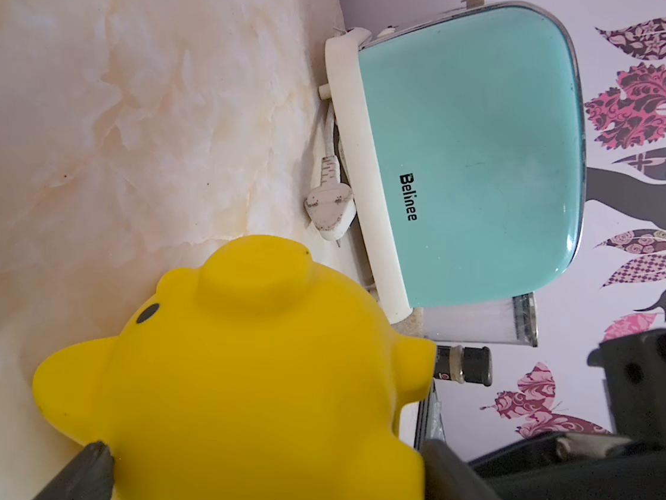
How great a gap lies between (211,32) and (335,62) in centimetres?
16.6

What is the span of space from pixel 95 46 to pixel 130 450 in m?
0.14

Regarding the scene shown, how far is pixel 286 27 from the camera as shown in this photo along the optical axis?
0.32 metres

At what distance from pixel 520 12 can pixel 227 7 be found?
0.784 ft

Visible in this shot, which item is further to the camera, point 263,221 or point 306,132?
point 306,132

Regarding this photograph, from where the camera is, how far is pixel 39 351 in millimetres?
111

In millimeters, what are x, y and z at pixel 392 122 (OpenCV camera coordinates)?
(49, -106, 368)

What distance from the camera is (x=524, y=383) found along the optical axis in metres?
0.76

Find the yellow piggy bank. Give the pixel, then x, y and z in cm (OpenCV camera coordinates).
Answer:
[239, 367], at (-2.3, 2.7, 9.5)

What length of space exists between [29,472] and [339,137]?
1.068ft

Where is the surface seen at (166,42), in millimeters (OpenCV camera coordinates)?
(-81, -94, 179)

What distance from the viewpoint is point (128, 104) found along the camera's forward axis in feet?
0.50

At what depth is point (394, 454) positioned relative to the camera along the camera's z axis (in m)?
0.09

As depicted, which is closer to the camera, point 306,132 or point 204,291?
point 204,291

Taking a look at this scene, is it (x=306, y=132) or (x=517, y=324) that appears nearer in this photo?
(x=306, y=132)

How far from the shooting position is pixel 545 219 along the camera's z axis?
39.5cm

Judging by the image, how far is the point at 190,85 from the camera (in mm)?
193

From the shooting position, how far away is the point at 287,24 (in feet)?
1.04
